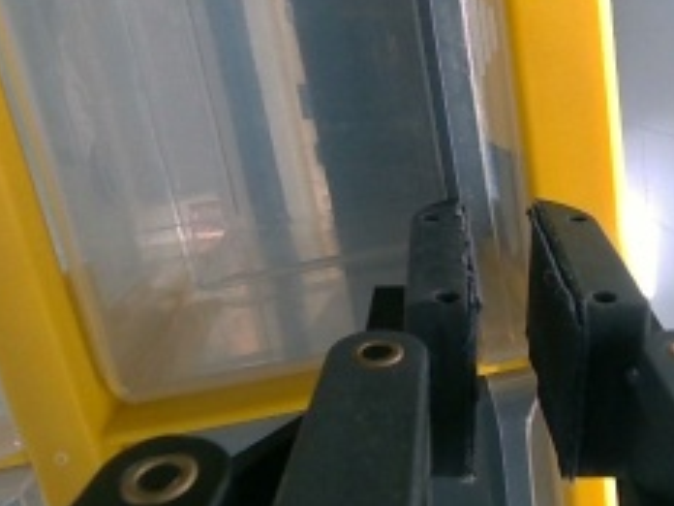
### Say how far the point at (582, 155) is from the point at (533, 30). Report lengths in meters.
0.02

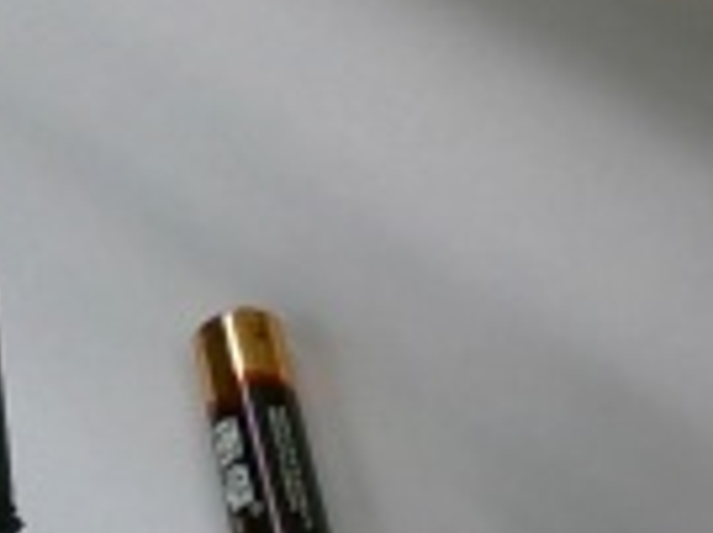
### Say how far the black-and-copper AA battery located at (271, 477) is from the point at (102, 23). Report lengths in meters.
0.11

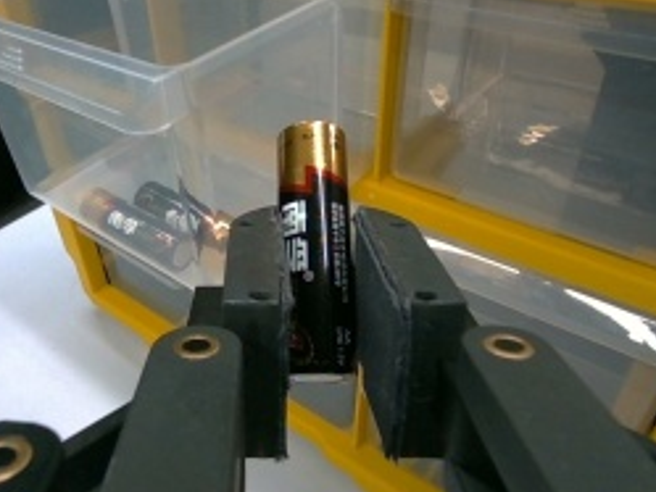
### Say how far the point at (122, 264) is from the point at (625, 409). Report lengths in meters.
0.34

